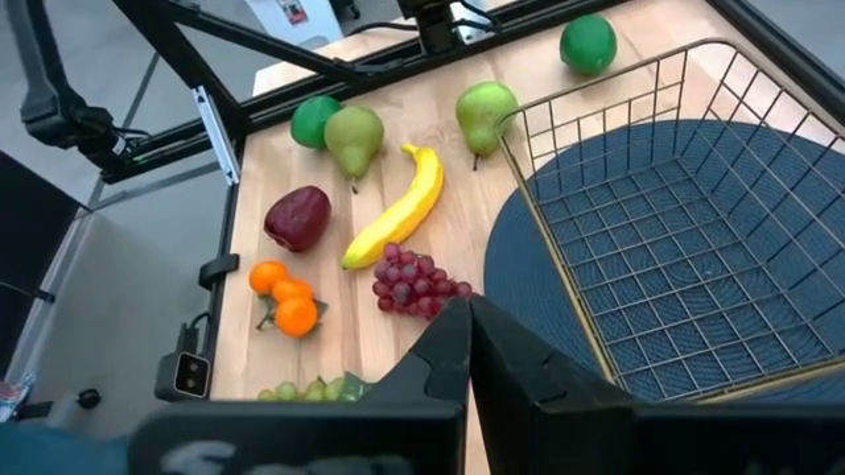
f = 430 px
**If the camera were pointing due north, would the lime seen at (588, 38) be east or west of the dark red apple?**
east

**A curtain is lowered over the photo from its top edge. Which of the dark red apple or the lime gets covered first?**
the lime

**Which way should the lime slide to reach the nearer side edge of the photo, left or right?**
right

